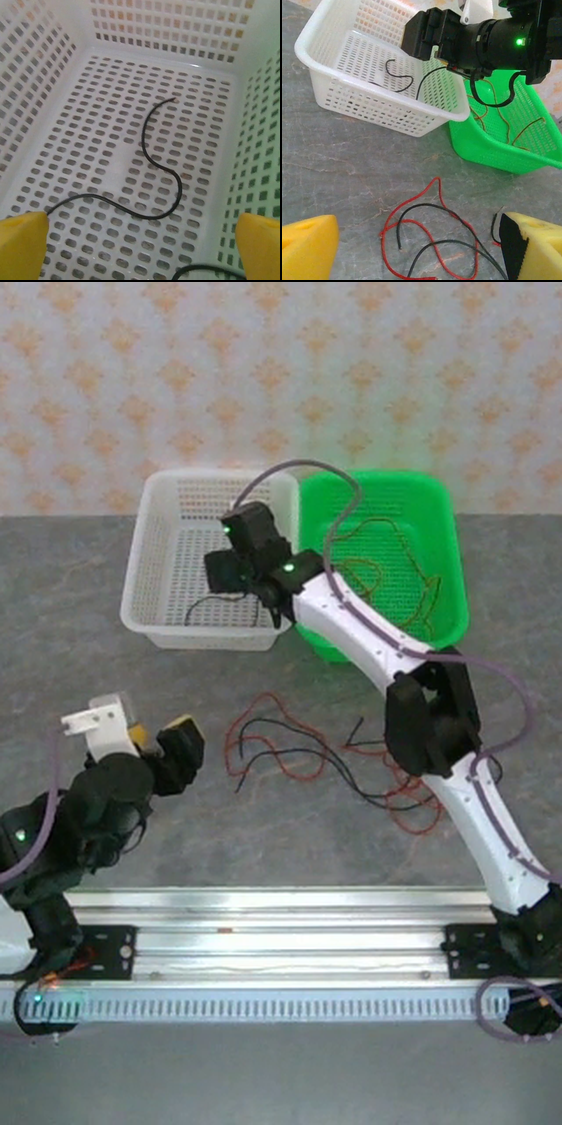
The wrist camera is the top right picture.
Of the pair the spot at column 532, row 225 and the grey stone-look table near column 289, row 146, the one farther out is the grey stone-look table near column 289, row 146.
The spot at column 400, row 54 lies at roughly 23 inches from the camera.
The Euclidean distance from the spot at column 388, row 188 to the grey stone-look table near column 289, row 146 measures 6 inches.
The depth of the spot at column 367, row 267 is 10 inches.
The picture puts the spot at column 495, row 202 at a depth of 17 inches.
